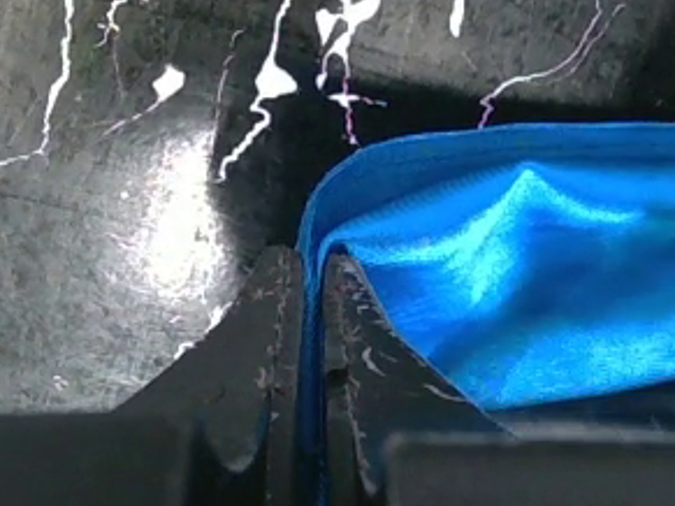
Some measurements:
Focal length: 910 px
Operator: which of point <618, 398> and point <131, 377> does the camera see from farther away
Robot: Point <618, 398>.
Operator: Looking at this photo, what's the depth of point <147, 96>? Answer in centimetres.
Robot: Approximately 17.7 cm.
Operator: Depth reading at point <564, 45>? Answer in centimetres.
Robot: Approximately 18.6 cm.
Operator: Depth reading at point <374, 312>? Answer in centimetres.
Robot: Approximately 12.1 cm.
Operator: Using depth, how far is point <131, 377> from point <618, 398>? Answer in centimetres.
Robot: Approximately 13.2 cm.
